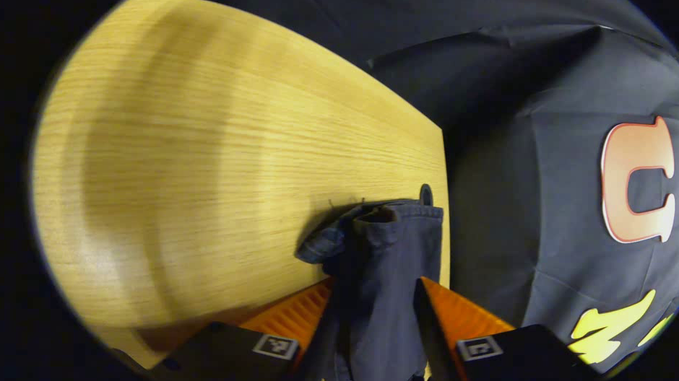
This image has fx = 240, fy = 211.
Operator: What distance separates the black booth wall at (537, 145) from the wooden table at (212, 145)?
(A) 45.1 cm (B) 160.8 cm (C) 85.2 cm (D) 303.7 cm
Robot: (A) 45.1 cm
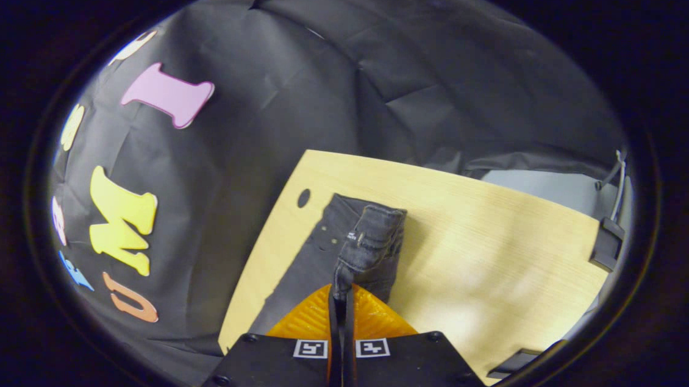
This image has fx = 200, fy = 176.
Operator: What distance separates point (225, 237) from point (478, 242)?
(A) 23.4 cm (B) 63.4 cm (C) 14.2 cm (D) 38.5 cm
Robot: (B) 63.4 cm
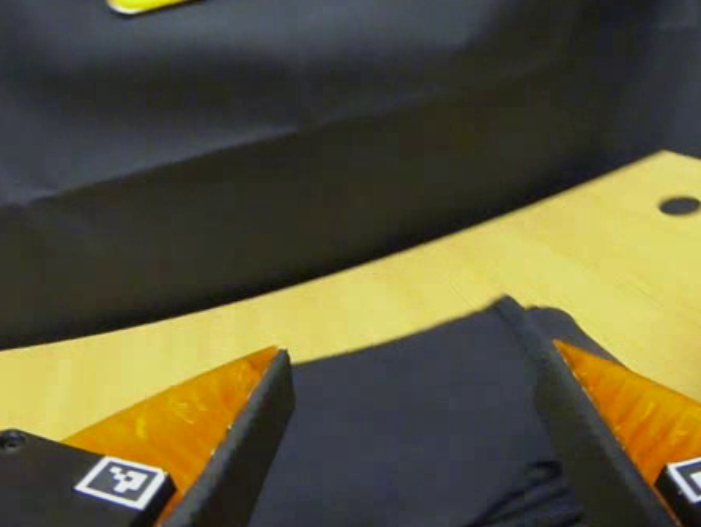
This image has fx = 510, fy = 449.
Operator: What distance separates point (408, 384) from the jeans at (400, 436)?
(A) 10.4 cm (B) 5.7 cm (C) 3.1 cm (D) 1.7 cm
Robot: (B) 5.7 cm
